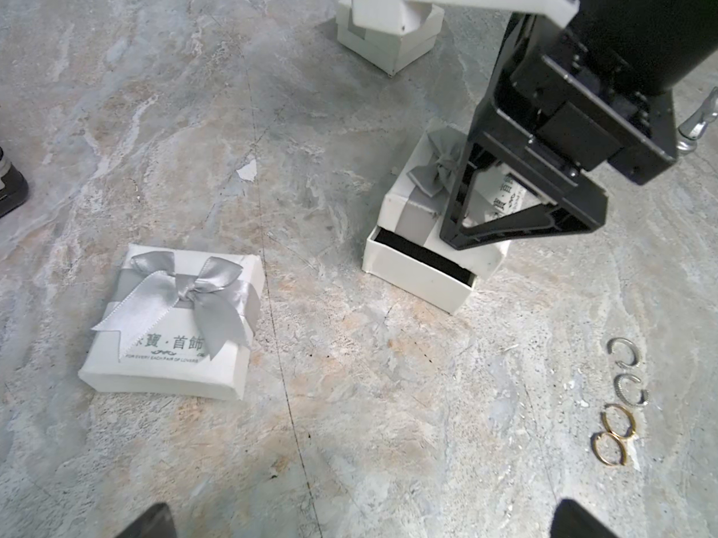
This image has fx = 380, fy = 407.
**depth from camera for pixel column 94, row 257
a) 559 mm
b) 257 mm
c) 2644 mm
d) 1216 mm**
b)

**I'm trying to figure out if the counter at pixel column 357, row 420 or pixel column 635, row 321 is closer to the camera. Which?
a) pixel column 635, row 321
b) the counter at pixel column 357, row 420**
b)

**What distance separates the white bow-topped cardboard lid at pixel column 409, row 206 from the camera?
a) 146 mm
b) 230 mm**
b)

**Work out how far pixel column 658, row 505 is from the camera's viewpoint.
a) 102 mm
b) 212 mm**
b)

